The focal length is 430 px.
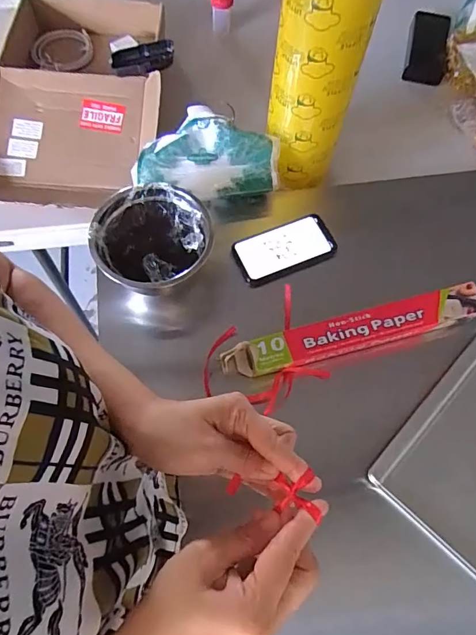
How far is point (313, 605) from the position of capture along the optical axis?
451mm

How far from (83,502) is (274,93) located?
0.571 m

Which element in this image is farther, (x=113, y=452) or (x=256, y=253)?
(x=256, y=253)

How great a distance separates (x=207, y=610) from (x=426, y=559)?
366mm

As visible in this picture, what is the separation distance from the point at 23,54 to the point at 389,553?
1120mm

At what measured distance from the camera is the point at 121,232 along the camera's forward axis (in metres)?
0.583

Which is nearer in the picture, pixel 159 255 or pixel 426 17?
pixel 159 255

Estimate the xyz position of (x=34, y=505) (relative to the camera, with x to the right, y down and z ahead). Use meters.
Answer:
(-0.111, 0.103, 0.223)

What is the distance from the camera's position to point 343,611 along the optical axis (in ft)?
1.487

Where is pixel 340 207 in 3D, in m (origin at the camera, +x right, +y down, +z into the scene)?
(0.172, -0.186, 0.742)

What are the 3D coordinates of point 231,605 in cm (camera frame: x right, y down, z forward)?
(-0.4, 15.7, 22.6)

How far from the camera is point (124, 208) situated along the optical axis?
57.3 cm

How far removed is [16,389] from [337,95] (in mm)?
546

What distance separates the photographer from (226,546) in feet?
0.822

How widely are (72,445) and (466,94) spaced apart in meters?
0.940

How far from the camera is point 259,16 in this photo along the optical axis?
90.5 centimetres

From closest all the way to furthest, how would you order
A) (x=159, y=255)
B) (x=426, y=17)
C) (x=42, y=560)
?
(x=42, y=560)
(x=159, y=255)
(x=426, y=17)

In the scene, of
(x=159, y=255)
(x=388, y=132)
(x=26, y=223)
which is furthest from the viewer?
(x=388, y=132)

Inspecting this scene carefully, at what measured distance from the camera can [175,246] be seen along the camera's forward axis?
22.96 inches

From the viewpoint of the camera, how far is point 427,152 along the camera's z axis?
80.1 cm

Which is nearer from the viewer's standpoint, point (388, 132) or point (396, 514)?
point (396, 514)

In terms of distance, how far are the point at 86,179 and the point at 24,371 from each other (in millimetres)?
601

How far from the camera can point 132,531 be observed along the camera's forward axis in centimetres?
30.1
